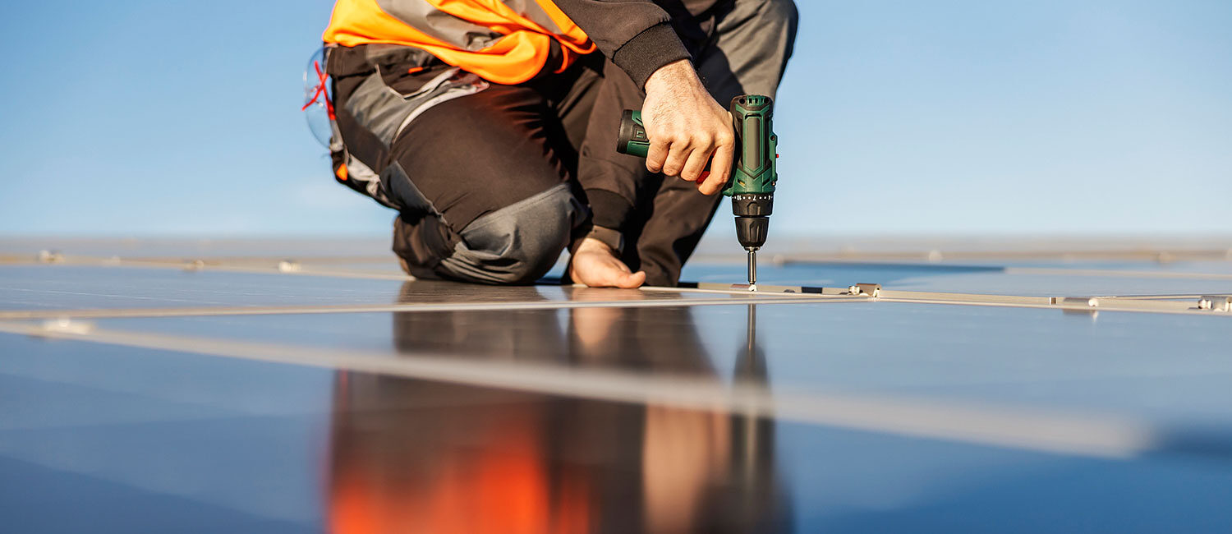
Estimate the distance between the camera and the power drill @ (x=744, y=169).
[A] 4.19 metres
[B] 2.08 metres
B

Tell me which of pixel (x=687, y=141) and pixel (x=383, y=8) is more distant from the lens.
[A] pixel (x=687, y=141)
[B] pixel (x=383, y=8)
B

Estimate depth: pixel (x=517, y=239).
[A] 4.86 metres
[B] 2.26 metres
B

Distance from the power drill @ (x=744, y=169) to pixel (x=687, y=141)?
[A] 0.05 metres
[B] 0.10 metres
B

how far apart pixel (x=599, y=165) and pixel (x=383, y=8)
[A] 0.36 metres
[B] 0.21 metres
A

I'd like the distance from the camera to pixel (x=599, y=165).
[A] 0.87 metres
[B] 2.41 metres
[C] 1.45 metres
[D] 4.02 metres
B

